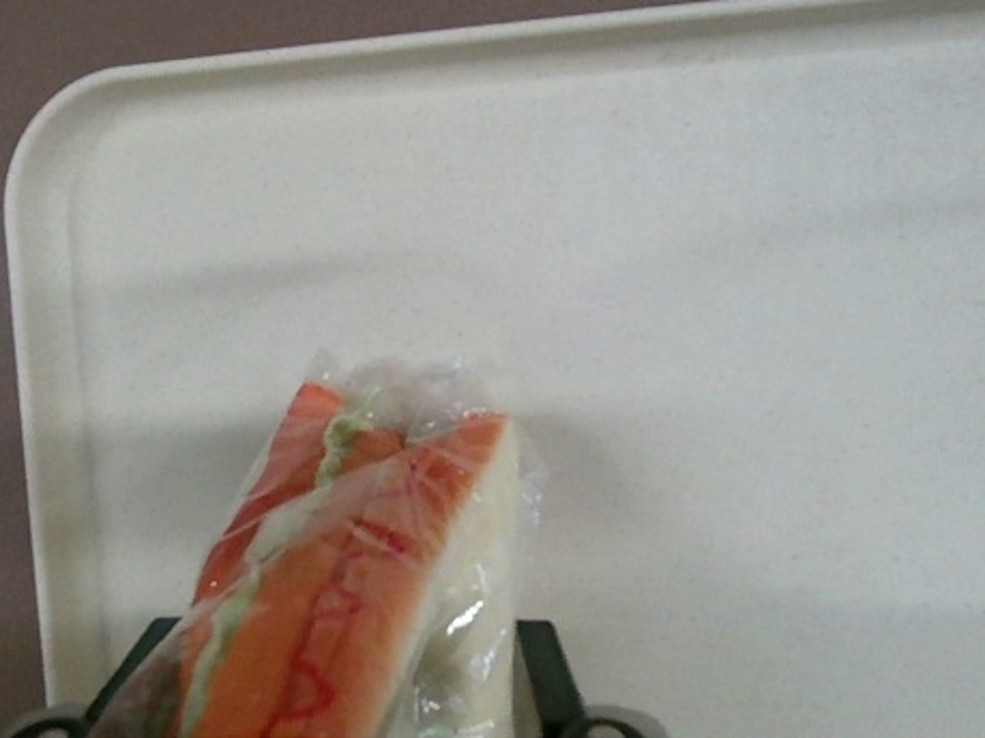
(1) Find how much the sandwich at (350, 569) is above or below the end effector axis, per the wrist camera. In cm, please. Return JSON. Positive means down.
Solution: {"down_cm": -2.3}
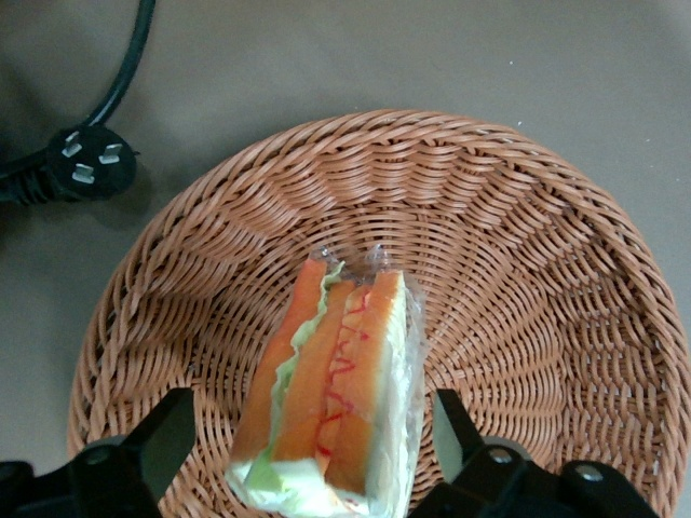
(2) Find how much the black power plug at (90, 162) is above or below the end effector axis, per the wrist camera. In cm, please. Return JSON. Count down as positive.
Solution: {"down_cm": -9.4}
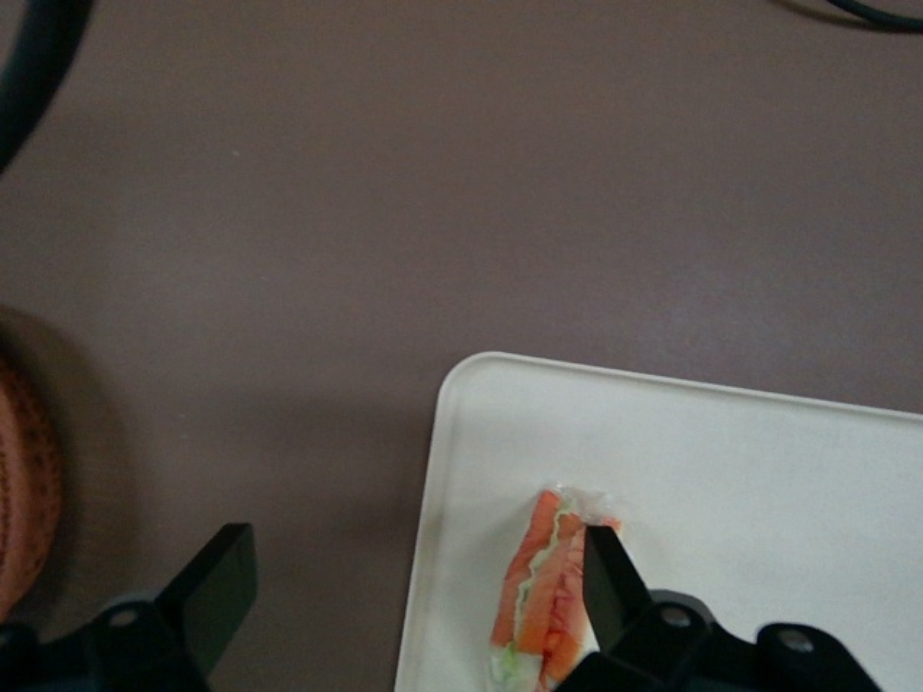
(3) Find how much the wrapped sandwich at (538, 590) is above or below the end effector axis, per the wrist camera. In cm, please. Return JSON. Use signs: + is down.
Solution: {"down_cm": 8.2}
